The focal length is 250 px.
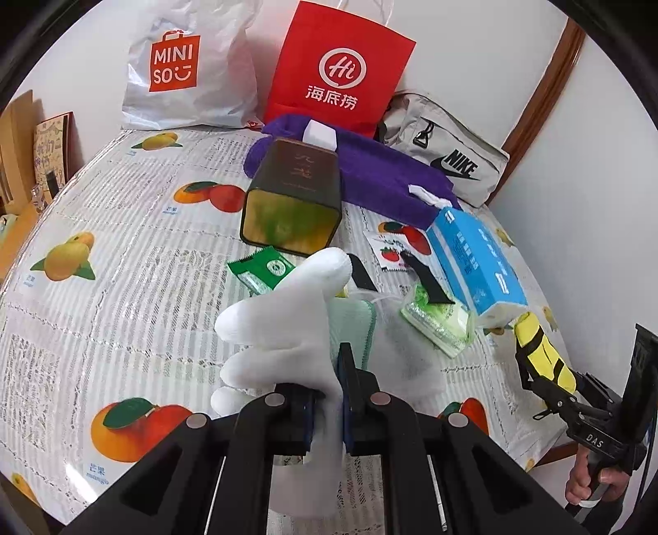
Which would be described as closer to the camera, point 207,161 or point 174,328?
point 174,328

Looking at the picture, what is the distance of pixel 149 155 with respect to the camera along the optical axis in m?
0.254

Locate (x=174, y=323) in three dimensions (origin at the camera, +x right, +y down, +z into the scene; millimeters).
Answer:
(-107, 26, 155)

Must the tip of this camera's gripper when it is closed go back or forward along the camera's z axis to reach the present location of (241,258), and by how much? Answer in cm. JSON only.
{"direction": "forward", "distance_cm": 8.0}

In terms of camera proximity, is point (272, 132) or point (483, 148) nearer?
point (272, 132)

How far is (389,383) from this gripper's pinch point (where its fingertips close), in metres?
0.084

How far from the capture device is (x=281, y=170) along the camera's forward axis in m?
0.200

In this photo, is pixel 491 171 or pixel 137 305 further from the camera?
pixel 491 171

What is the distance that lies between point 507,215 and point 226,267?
2.741 feet

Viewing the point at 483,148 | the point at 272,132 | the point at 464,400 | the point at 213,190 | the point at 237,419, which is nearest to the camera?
the point at 237,419

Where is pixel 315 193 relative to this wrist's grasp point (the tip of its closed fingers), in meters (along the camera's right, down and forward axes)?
(-0.008, -0.109, 0.063)

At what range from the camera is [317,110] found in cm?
39.2

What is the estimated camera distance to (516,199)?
60.0cm

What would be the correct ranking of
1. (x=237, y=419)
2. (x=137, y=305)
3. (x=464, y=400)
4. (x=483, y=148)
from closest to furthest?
1. (x=237, y=419)
2. (x=137, y=305)
3. (x=464, y=400)
4. (x=483, y=148)

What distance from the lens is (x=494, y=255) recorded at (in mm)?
261

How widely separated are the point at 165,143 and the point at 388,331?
399 millimetres

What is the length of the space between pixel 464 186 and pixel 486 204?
0.331m

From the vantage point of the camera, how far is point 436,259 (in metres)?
0.314

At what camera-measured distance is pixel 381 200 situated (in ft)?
1.026

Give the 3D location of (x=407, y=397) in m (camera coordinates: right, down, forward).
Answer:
(0.065, 0.088, 0.180)

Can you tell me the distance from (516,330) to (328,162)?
0.836 feet

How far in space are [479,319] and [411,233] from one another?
0.485ft

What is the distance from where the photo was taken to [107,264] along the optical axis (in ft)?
0.514

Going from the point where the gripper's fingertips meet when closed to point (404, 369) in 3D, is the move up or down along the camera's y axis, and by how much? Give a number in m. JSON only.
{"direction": "down", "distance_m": 0.034}

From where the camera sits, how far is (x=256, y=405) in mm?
73

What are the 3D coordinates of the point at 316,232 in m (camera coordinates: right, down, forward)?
(-0.007, -0.046, 0.213)

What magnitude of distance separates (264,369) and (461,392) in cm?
20.2
